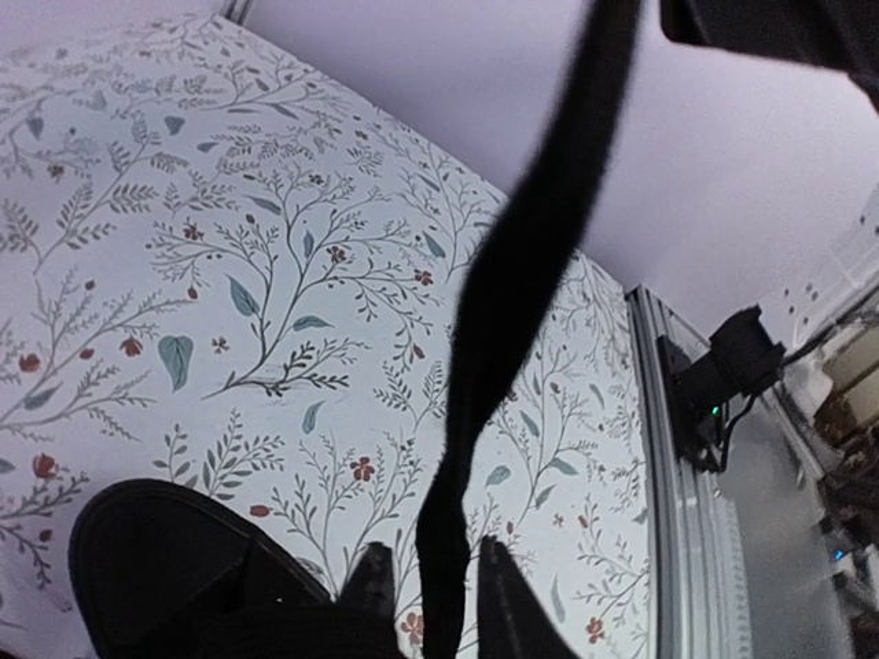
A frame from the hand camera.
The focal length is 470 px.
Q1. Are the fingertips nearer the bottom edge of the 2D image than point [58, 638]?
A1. No.

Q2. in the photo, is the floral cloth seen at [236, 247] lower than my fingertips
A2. No.

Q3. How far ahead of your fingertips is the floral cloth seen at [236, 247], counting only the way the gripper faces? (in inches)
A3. 8.5 in.

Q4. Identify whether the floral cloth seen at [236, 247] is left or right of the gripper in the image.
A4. Left.

